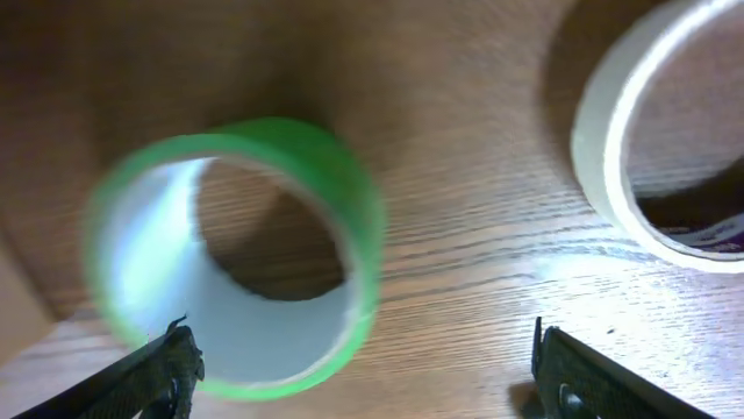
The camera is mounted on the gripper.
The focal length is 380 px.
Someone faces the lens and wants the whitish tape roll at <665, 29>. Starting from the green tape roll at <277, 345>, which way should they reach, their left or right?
left
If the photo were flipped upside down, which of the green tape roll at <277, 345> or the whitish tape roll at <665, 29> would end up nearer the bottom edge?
the whitish tape roll
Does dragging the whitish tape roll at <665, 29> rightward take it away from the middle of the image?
yes
